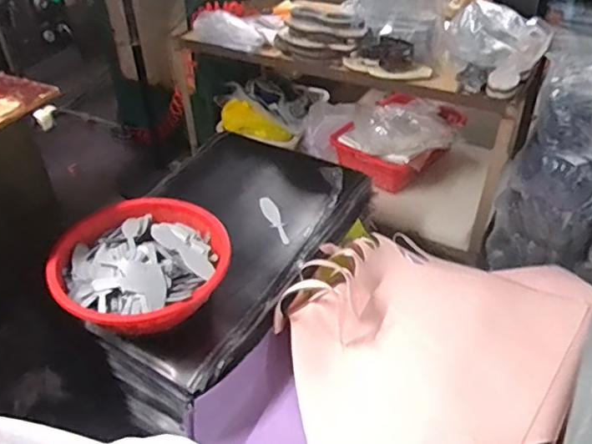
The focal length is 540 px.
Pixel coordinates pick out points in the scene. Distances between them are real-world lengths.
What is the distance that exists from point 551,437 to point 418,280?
20.48 inches

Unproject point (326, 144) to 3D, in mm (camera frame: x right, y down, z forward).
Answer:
(118, -307, 2158)

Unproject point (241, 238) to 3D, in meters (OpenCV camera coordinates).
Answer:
(-0.147, 0.044, 1.459)

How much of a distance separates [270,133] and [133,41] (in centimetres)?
62.1

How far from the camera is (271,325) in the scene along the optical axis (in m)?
1.33

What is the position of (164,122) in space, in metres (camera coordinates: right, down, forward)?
(-0.569, -0.430, 2.315)

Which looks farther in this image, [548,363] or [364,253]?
[364,253]

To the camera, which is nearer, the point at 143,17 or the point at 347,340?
the point at 347,340

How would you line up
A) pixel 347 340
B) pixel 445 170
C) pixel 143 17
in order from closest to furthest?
pixel 347 340, pixel 143 17, pixel 445 170

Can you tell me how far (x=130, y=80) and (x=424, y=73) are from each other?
1.30 m

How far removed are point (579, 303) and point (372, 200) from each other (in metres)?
0.64

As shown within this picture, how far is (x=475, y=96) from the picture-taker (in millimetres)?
1561

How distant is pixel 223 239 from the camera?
4.375ft

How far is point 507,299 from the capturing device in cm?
154.6

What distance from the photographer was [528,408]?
125.9cm

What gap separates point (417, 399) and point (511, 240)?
66.3 centimetres

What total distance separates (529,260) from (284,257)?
2.610ft

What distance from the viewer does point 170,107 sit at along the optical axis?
2.32 metres

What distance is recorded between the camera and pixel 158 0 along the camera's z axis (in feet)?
5.95

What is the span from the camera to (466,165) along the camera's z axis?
2.08 meters

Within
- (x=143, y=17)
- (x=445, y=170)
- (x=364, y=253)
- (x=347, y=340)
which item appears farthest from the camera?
(x=445, y=170)

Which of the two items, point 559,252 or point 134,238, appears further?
point 559,252

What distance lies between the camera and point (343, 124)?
7.024ft
